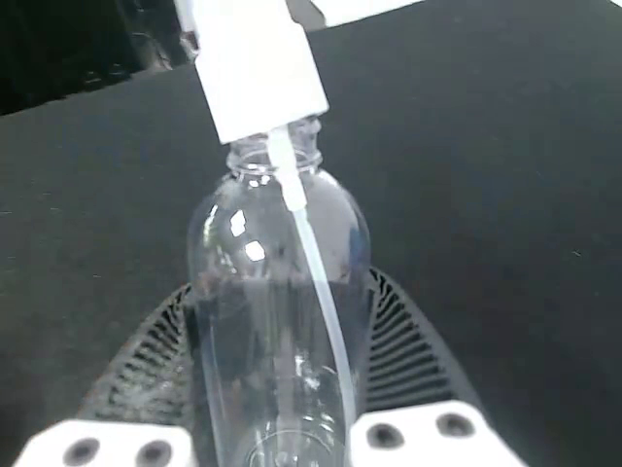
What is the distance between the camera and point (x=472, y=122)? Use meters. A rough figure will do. 0.31m from the camera.
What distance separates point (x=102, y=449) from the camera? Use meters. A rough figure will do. Its depth is about 0.09m.
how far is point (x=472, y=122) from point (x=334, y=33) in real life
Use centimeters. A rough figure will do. Roughly 15cm in a straight line.
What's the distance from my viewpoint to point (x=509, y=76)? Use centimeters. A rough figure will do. Estimated at 33cm.
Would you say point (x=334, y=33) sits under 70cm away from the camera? Yep
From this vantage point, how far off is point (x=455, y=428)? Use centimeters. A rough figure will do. Maybe 10cm.
